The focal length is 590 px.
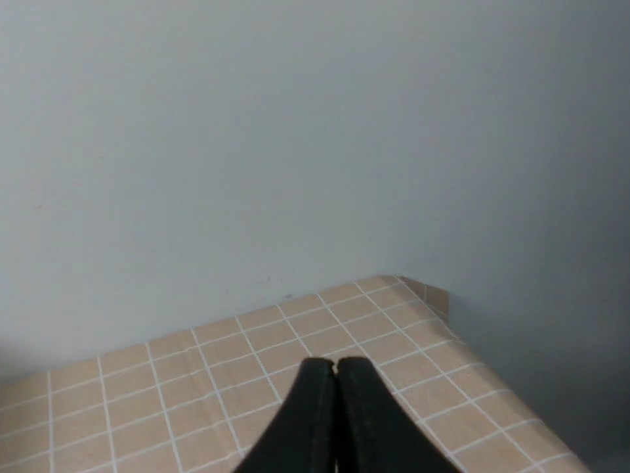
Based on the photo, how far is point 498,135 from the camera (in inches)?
27.00

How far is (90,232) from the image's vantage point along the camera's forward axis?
569mm

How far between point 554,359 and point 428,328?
37.8cm

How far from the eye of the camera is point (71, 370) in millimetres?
599

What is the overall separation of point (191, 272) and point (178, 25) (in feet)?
0.80

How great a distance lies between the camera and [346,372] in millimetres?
106

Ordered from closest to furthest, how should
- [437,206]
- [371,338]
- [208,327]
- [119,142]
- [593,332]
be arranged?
[119,142], [371,338], [208,327], [437,206], [593,332]

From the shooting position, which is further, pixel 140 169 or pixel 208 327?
pixel 208 327

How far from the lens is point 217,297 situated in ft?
2.11

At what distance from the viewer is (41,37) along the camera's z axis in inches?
19.19

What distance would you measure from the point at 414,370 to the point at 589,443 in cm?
62.4

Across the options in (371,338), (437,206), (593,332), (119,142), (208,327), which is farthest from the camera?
(593,332)

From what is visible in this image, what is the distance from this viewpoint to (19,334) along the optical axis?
1.914 ft

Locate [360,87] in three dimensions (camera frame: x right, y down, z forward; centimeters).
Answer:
(4.6, -15.1, 60.3)

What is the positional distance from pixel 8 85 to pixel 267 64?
22.1 centimetres

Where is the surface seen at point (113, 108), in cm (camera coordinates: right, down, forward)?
(-17.8, -11.3, 53.1)

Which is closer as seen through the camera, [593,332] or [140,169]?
[140,169]

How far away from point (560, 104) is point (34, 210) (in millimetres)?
576

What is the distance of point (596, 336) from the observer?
889 mm

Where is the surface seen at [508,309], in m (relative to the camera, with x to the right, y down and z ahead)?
(0.261, 0.098, 0.804)

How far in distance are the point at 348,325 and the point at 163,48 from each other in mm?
321

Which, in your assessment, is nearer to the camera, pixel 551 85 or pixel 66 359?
pixel 66 359

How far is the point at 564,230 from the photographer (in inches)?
30.82
